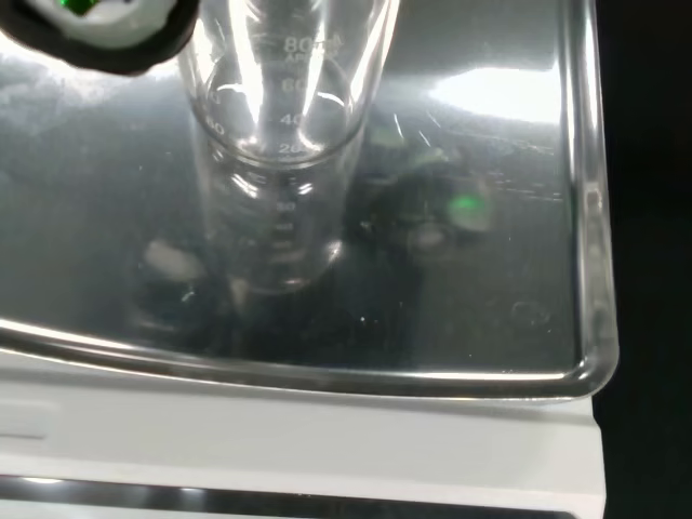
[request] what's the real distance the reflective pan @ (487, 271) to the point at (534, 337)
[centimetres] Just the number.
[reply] 2.0
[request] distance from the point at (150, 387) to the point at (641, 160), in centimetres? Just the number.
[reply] 18.6
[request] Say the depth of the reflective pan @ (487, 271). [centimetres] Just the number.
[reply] 17.2
